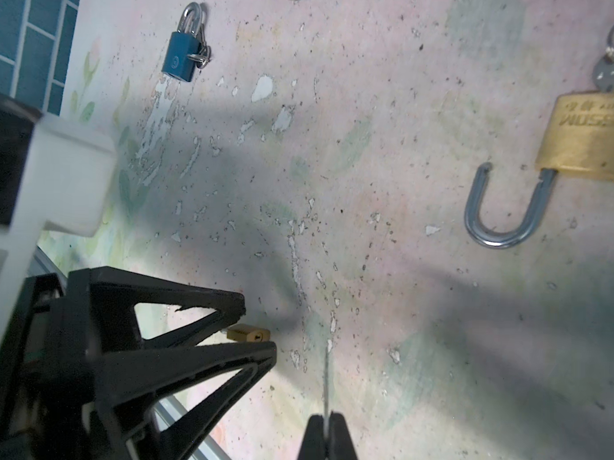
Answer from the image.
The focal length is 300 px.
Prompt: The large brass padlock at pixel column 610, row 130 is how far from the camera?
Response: 10.7 cm.

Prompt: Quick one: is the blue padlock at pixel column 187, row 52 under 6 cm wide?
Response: Yes.

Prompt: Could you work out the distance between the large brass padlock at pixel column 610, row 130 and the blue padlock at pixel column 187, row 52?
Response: 30.0 cm.

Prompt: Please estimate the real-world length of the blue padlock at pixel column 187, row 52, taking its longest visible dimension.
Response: 6.4 cm.

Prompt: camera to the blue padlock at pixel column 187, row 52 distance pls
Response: 26.4 cm.

